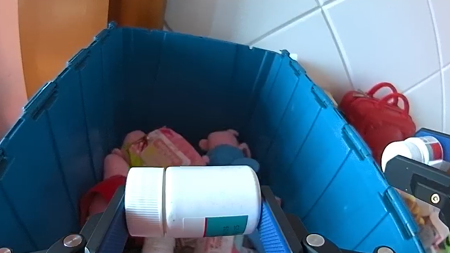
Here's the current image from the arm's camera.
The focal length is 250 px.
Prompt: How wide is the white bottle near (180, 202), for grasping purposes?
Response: 31 mm

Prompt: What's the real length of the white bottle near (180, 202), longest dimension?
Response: 57 mm

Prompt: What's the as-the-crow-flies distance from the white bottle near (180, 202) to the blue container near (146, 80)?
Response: 507 mm

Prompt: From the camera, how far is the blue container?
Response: 575 mm

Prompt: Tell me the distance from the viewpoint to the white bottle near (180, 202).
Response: 97 mm

